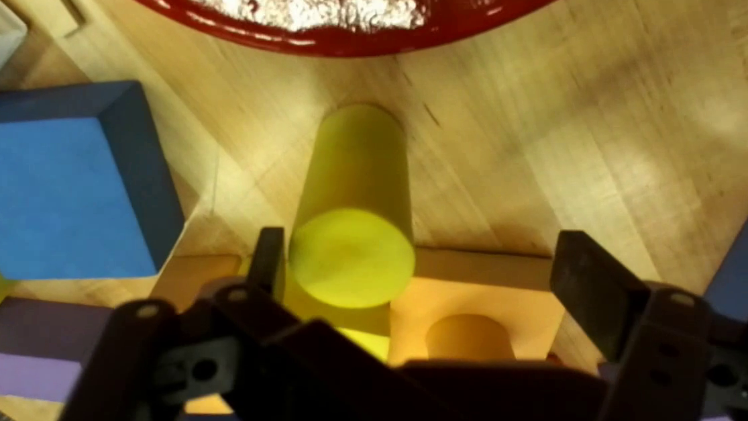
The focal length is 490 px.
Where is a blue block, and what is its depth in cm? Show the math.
Pixel: (54, 197)
Edges: (41, 89), (62, 279)
Span in pixels = sqrt((62 - 41)^2 + (279 - 89)^2) = 191 px
Physical span ≈ 8.1 cm
Distance from the camera = focal length * physical span / span in pixels = 490 * 8.1 / 191 = 20.8 cm
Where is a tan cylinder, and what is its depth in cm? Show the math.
Pixel: (466, 340)
Edges: (426, 337), (509, 337)
Span in pixels = 509 - 426 = 83 px
Physical span ≈ 3.6 cm
Distance from the camera = focal length * physical span / span in pixels = 490 * 3.6 / 83 = 21.3 cm
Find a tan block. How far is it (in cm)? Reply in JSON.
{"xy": [533, 305], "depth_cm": 21.5}
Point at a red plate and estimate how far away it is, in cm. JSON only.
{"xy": [330, 23], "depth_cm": 15.9}
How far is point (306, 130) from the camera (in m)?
0.207
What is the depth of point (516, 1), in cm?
14.8
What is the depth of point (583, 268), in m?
0.142
